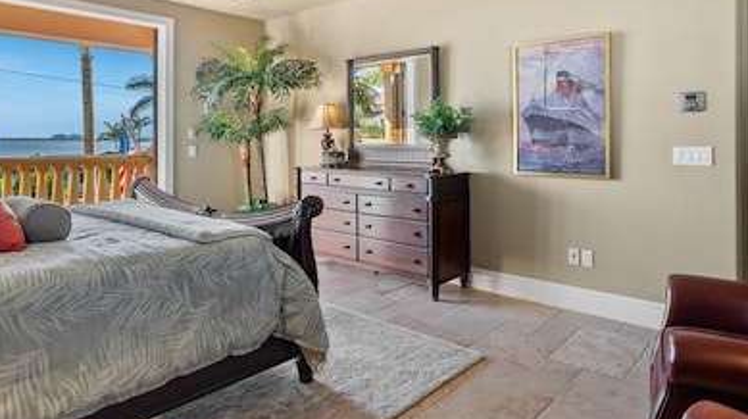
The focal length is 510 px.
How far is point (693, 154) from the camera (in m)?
3.090
